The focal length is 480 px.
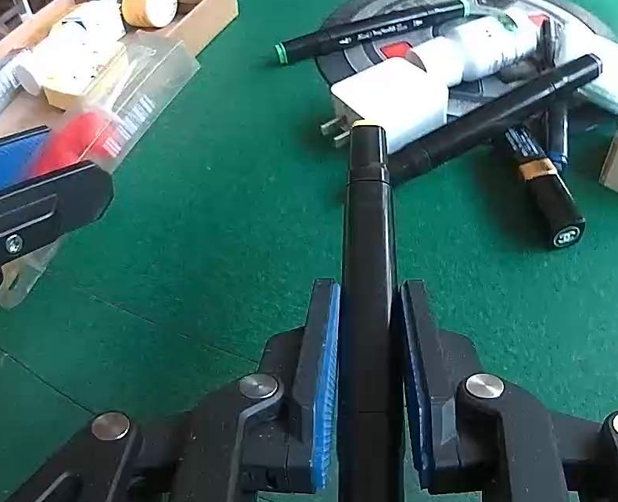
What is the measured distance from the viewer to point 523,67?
258mm

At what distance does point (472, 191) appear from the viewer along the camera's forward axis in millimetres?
216

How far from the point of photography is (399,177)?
214 millimetres

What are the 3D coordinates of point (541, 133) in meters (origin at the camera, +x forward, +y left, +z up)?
(0.215, -0.116, 0.057)

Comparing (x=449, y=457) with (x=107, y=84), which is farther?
(x=107, y=84)

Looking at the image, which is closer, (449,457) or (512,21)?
(449,457)

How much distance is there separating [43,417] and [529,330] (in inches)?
8.00

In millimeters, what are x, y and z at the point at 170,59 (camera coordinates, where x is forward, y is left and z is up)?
(150, 49, 63)

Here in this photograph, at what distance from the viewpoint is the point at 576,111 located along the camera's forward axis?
0.234 meters

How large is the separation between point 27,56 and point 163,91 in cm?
23.8

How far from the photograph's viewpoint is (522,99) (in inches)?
8.05

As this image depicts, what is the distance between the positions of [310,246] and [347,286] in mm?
89

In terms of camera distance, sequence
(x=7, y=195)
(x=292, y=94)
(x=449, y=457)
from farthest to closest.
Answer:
(x=292, y=94)
(x=7, y=195)
(x=449, y=457)

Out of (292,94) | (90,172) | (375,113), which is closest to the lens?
(90,172)

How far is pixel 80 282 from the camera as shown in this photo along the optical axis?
8.56 inches

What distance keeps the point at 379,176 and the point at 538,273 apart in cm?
9.0

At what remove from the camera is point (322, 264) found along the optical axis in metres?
0.206

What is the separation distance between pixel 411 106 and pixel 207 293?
130 mm

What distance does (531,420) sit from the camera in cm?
7.0

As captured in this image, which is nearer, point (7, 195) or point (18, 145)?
point (7, 195)

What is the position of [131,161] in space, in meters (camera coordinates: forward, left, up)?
(0.266, 0.104, 0.049)

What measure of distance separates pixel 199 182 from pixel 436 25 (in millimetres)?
203

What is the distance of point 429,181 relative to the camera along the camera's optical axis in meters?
0.224
